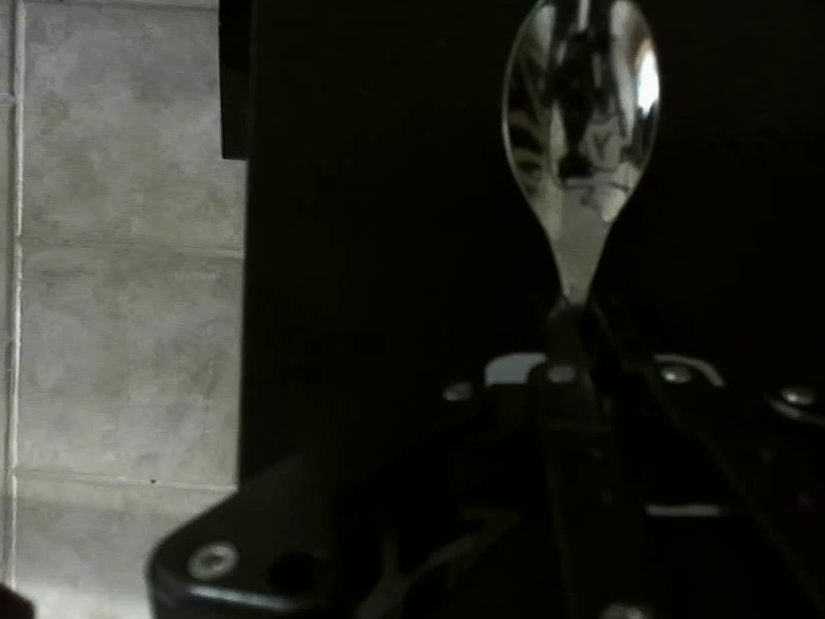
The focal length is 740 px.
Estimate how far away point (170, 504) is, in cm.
96.3
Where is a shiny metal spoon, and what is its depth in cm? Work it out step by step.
Location: (579, 121)
Edge pixels: (505, 143), (652, 143)
Apparent size = 652 - 505 = 147 px
Actual size ≈ 3.3 cm
Depth = focal length * actual size / apparent size = 740 * 3.3 / 147 = 16.6 cm
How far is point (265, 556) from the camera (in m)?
0.085
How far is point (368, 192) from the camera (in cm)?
18.1
